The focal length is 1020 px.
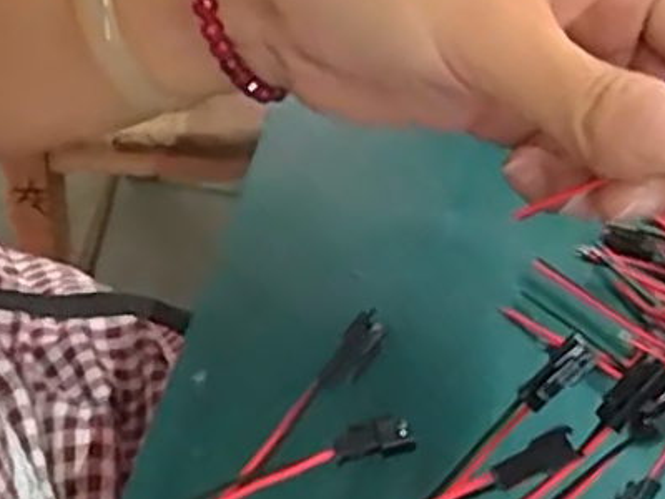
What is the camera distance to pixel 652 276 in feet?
1.088

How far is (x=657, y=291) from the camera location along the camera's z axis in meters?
0.327

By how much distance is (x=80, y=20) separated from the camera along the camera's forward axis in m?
0.277

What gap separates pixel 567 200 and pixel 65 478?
23.6 cm

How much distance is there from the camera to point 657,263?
335 mm

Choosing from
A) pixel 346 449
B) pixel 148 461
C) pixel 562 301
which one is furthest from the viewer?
pixel 562 301

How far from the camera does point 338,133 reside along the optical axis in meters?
0.366

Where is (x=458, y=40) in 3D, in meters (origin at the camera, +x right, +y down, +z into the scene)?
(0.028, -0.046, 0.223)

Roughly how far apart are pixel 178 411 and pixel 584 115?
0.519 ft

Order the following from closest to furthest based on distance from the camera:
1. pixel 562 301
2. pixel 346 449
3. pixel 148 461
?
pixel 346 449 < pixel 148 461 < pixel 562 301

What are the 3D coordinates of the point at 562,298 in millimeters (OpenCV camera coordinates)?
(76, 16, 334)

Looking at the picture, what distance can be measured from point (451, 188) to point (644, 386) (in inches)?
5.79

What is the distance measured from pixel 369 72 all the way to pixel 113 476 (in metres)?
0.210

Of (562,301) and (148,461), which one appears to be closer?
(148,461)

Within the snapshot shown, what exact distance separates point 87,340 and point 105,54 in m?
0.178

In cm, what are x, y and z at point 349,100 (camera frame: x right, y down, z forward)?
(0.5, -3.8, 26.4)

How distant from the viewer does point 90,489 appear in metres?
0.380

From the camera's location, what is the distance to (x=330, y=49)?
24.4cm

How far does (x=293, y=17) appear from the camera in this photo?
245 mm

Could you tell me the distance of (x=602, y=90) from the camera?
8.63 inches

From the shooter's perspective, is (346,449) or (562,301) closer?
(346,449)
